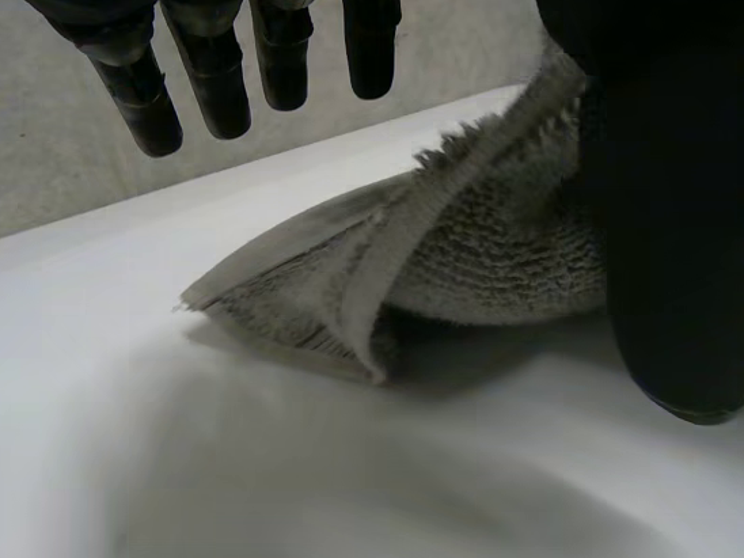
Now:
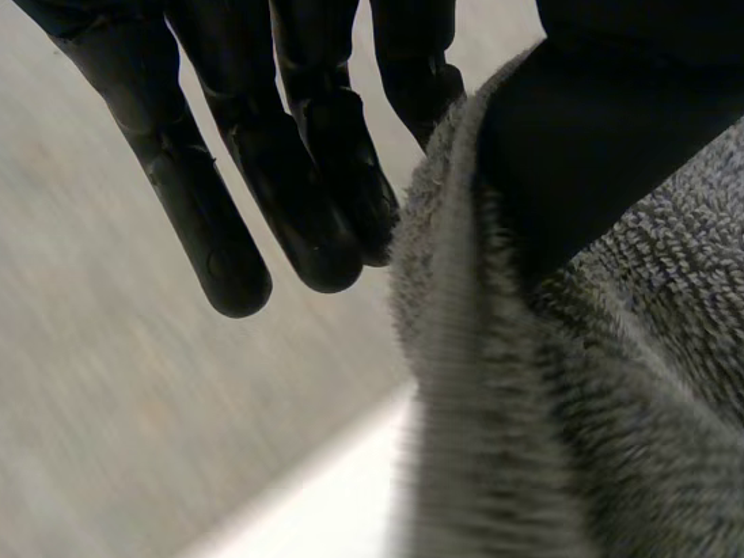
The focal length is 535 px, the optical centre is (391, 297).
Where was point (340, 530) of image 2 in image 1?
out of view
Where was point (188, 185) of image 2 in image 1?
moved
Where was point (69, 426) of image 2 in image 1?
out of view
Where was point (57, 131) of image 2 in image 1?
out of view
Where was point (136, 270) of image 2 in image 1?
out of view
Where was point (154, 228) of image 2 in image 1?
out of view
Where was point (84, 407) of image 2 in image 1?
out of view
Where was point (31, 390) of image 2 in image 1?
out of view
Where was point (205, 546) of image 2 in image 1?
out of view
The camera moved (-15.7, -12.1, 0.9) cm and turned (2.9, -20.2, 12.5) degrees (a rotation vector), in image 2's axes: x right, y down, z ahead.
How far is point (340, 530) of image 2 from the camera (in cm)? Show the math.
Same point in image 1: out of view, so can't triangulate
Estimated depth ≈ 48.0 cm
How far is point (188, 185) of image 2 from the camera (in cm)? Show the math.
Same point in image 1: it moved, so can't triangulate
Estimated depth ≈ 12.1 cm
